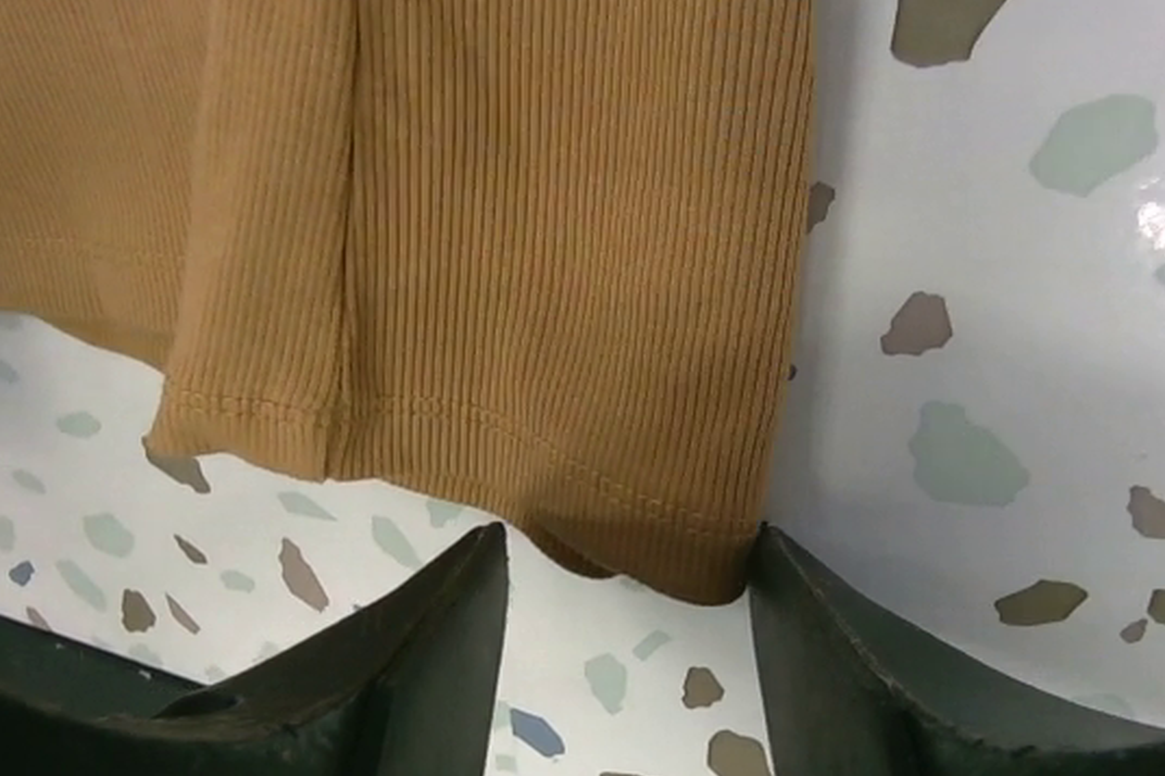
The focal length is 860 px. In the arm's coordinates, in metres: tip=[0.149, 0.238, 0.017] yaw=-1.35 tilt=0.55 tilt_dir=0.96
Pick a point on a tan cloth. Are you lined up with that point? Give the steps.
Tan cloth: at (431, 192)
Where the gripper would land: (626, 548)
Gap right in the picture ≈ -0.028 m
Gap up in the picture ≈ 0.061 m
Picture right, in the arm's axes = (cos(yaw), sin(yaw)) = (cos(-1.35), sin(-1.35)) = (0.219, -0.976)
Picture up, in the arm's axes = (-sin(yaw), cos(yaw)) = (0.976, 0.219)
Move = gap right * picture right + gap up * picture up = -0.028 * (0.219, -0.976) + 0.061 * (0.976, 0.219) = (0.053, 0.041) m
New position = tip + move = (0.149, 0.238) + (0.053, 0.041) = (0.202, 0.279) m
Length of the move = sqrt(0.053^2 + 0.041^2) = 0.067 m
Lined up (within 0.02 m)? 0.067 >= 0.02, so no
